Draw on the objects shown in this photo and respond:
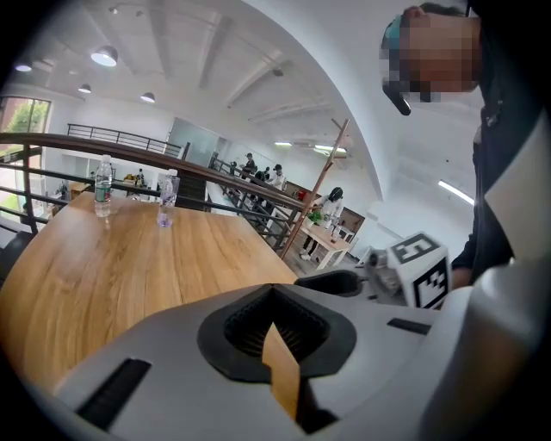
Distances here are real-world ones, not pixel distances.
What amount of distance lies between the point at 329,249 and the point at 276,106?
14.534 feet

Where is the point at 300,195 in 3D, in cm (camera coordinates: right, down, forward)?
(114.7, -108.4, 531.2)

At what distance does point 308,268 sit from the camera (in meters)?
2.260

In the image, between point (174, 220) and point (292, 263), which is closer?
point (174, 220)

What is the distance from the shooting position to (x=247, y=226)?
821 mm

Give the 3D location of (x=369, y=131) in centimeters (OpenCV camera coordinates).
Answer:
(127.5, -119.0, 128.4)

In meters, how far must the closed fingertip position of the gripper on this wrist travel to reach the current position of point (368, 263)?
0.132

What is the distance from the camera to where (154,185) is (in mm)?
4036

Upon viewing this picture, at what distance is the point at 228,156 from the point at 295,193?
3.440m

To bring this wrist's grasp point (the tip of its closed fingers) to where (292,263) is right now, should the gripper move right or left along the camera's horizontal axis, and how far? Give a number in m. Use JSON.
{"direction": "right", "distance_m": 0.324}

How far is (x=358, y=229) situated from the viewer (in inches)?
149.47

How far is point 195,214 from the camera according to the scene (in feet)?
2.112

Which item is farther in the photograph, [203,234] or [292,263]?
[292,263]

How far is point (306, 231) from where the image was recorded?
5.229ft

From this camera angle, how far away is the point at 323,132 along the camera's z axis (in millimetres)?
3595

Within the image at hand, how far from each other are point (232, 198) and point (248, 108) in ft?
12.009

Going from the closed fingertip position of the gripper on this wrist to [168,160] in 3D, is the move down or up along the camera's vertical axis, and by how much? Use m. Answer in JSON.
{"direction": "up", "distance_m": 0.387}

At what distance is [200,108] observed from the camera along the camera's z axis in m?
3.538

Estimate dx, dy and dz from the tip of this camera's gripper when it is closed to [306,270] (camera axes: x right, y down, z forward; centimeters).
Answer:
(57.1, 82.2, 208.0)

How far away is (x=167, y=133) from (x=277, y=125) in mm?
4375

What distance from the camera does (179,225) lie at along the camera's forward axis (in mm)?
502

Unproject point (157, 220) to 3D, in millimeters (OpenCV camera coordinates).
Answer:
(-487, 0, 437)

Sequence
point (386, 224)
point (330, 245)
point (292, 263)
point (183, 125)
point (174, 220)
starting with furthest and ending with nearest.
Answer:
point (183, 125) → point (386, 224) → point (292, 263) → point (330, 245) → point (174, 220)

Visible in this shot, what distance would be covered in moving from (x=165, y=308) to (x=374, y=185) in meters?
3.598

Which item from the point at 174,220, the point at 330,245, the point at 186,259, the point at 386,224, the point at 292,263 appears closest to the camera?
the point at 186,259

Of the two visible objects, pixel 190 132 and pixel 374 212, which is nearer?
pixel 374 212

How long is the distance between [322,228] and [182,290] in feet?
6.115
